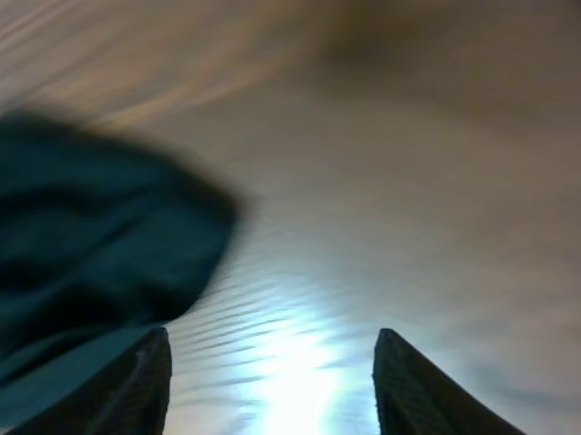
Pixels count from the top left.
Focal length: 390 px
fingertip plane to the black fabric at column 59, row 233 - 15 centimeters
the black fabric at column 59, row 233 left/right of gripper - left
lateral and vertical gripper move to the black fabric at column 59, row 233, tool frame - left by 13 centimeters; down by 4 centimeters
